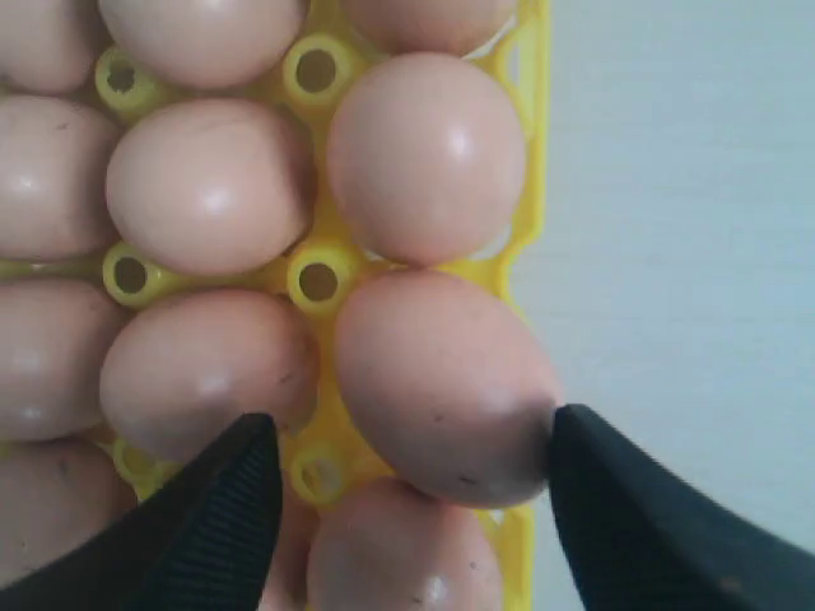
As for the yellow tray at (326, 458) and the egg at (428, 149), the farther away is the yellow tray.
The egg at (428, 149) has a width of 0.04 m.
